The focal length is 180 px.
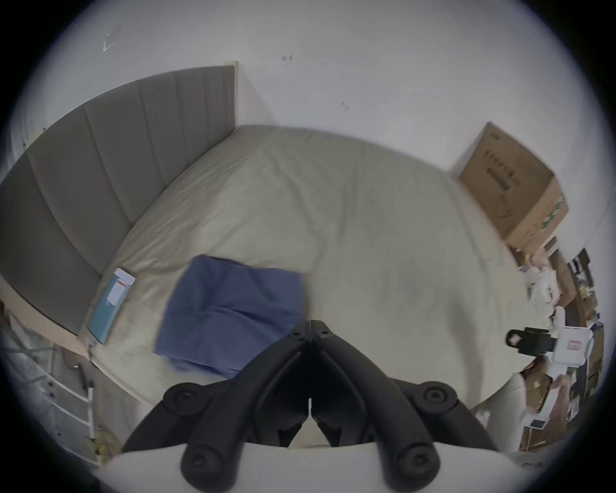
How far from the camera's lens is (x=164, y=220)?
352 millimetres

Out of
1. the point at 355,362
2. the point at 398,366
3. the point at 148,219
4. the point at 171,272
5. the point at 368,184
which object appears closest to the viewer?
the point at 355,362

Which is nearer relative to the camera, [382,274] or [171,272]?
[171,272]

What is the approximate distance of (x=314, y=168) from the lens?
56.8 cm

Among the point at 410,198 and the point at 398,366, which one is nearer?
the point at 398,366

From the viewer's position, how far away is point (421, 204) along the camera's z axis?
0.553 metres

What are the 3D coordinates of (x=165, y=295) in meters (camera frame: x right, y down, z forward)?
(-0.252, 0.084, 0.251)

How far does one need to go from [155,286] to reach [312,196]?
41.8 centimetres

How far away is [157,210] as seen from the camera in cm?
36.9

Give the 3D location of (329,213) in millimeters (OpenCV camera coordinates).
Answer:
(50, -82, 436)

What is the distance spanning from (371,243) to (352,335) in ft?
0.691

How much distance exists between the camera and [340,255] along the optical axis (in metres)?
0.364

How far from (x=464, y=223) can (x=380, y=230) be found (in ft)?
1.560

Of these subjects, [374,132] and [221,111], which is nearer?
[221,111]

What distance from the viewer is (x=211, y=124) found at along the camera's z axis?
0.578 meters

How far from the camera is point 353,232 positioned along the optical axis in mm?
410

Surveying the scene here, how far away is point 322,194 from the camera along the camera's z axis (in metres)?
0.481

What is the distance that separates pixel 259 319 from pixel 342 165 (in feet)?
1.891

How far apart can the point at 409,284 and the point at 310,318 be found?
22.5cm

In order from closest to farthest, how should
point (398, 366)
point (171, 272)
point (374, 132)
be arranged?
point (398, 366), point (171, 272), point (374, 132)

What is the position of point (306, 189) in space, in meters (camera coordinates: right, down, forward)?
(-0.006, -0.158, 0.483)

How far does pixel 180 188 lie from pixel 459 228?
941 mm

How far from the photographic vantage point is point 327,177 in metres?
0.540
